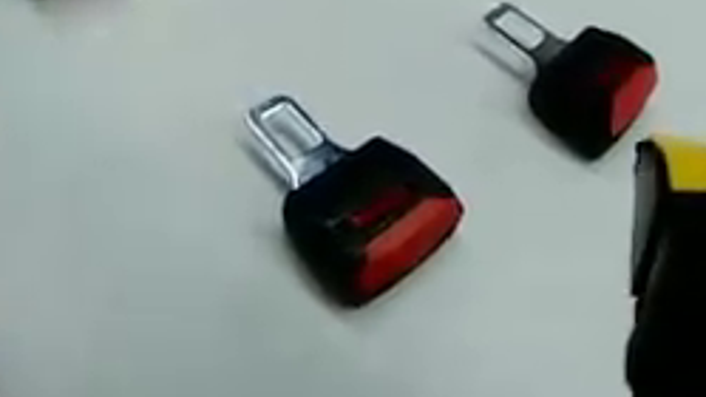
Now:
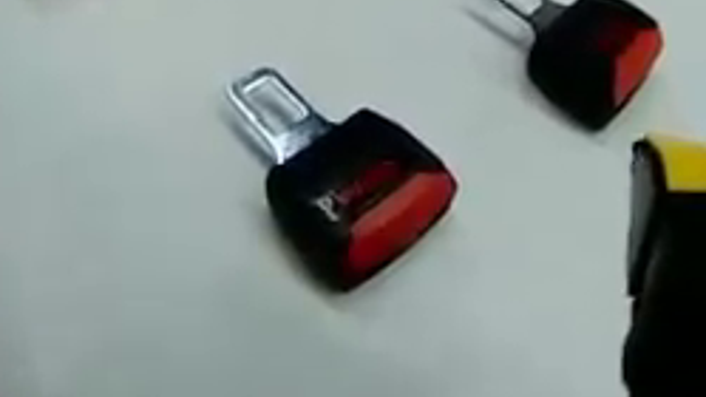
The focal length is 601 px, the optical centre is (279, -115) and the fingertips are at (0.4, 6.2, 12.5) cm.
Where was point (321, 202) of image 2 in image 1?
[335, 224]
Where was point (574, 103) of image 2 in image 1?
[573, 134]
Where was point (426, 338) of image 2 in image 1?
[432, 356]
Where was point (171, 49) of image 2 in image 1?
[187, 74]
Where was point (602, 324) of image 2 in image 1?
[601, 344]
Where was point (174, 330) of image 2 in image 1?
[189, 343]
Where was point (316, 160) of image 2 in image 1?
[330, 184]
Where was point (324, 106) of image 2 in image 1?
[337, 133]
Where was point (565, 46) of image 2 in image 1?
[566, 80]
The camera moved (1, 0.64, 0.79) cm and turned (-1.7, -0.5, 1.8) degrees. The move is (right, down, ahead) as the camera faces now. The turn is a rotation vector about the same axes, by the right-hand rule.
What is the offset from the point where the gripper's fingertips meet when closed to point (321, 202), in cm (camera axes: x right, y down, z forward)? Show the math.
Match in image 1: (335, 224)
Lens distortion: too large to triangulate
Depth by eye ≈ 16.1 cm
Right of the camera ≈ 1.2 cm
Down from the camera ≈ 9.4 cm
Offset = (right, down, depth) − fingertips = (1.2, 9.4, 16.1) − (0.4, 6.2, 12.5) = (0.8, 3.2, 3.6) cm
Between the fingers? no
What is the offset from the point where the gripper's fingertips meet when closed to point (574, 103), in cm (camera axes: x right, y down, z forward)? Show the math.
Match in image 1: (573, 134)
Lens distortion: too large to triangulate
Depth by eye ≈ 20.3 cm
Right of the camera ≈ 11.4 cm
Down from the camera ≈ 8.5 cm
Offset = (right, down, depth) − fingertips = (11.4, 8.5, 20.3) − (0.4, 6.2, 12.5) = (11.0, 2.3, 7.8) cm
Between the fingers? no
